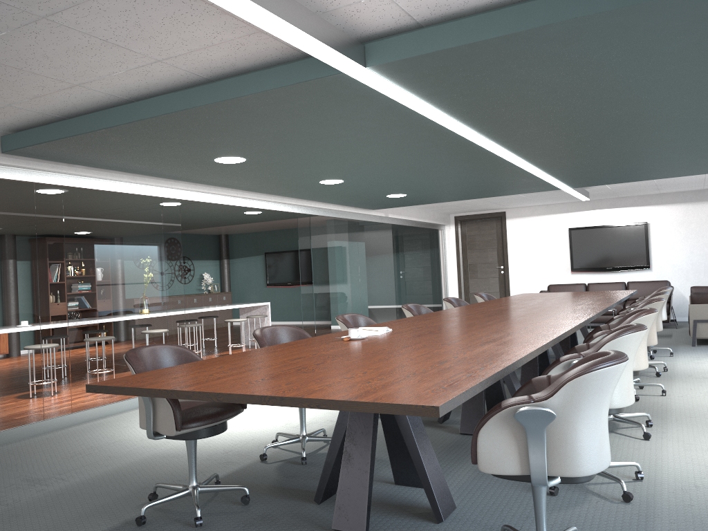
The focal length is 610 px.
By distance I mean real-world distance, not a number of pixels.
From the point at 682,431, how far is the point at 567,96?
7.06 ft

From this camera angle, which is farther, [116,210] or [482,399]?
[116,210]

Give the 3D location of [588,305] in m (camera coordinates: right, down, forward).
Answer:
(1.96, 0.33, 5.15)

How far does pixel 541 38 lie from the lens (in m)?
2.64

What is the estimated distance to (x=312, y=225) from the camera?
799cm

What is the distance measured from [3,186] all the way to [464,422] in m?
3.62

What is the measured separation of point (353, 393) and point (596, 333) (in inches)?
93.2

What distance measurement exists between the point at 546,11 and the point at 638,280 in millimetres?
9321

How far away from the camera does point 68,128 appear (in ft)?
12.9

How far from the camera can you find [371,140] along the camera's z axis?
14.7 ft

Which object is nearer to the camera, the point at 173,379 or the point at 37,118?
the point at 173,379

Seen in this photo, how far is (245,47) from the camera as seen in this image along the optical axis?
2.99 meters

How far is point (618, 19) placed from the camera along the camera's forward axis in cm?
247

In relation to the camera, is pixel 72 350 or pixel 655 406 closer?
pixel 655 406

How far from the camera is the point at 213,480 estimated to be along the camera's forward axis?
129 inches

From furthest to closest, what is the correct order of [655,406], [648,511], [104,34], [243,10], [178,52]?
[655,406] → [178,52] → [104,34] → [648,511] → [243,10]

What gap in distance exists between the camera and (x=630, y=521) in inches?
98.0

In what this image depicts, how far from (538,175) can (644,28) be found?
13.3 ft

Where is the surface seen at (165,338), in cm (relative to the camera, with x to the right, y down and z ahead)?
(-174, 68, 568)

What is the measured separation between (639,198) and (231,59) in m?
9.41

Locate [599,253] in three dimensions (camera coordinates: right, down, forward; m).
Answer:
(4.36, -0.22, 10.92)

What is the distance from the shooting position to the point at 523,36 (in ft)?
8.54

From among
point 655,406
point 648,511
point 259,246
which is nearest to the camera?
point 648,511
